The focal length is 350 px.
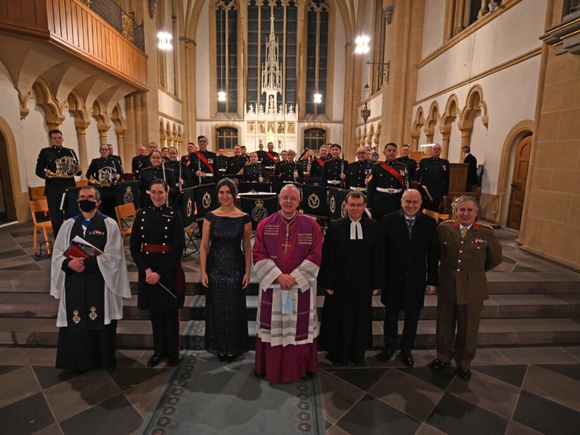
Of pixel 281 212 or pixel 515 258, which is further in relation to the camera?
pixel 515 258

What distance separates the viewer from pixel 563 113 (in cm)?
529

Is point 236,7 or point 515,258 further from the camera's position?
point 236,7

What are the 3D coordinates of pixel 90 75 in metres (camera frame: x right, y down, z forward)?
(-4.97, -3.53, 8.58)

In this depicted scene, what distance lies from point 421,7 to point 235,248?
13134 millimetres

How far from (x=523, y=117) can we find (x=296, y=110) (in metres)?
15.8

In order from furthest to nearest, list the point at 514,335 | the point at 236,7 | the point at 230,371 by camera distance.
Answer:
the point at 236,7, the point at 514,335, the point at 230,371

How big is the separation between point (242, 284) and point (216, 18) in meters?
22.1

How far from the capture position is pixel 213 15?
816 inches

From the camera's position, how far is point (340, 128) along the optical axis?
73.0 ft

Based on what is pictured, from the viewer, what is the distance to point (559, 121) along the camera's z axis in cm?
535

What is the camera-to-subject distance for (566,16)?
4.92 m

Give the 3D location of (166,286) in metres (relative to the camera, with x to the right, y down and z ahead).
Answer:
(-1.13, 0.63, 3.19)

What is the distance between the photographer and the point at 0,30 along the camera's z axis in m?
5.95

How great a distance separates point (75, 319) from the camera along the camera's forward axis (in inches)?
121

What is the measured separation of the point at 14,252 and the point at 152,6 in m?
9.89

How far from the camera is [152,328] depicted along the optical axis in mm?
3693

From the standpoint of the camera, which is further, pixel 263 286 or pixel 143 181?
pixel 143 181

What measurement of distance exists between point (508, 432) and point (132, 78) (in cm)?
1136

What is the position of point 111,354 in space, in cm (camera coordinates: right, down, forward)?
(-172, 132, 333)

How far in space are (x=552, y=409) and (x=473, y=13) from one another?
1052cm

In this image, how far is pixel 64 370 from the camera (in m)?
3.31

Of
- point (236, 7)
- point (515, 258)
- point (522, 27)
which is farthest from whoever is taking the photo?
point (236, 7)
